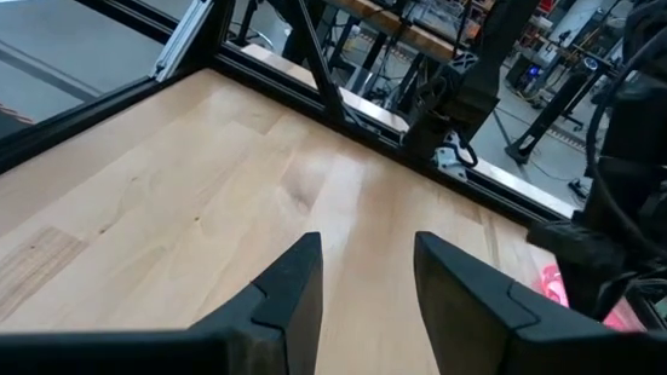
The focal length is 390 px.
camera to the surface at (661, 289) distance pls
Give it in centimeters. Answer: 57.1
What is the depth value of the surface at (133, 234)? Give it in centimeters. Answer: 30.8
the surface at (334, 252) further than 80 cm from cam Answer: no
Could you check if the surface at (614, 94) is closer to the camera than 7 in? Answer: no
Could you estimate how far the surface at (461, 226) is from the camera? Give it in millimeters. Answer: 539
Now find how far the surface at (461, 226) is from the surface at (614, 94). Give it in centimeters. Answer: 25.0
